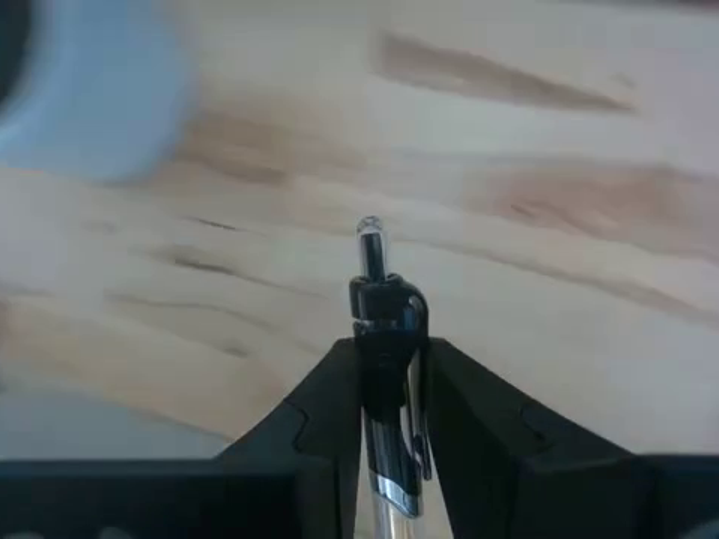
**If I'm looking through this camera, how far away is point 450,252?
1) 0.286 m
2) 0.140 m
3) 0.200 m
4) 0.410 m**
3

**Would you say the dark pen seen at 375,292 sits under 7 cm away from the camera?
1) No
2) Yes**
1

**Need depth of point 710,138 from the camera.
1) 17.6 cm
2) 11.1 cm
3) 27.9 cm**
1

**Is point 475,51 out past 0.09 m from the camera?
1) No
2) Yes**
2

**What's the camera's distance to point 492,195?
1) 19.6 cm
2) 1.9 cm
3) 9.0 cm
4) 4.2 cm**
1

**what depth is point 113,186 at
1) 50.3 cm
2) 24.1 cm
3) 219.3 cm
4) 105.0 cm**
2

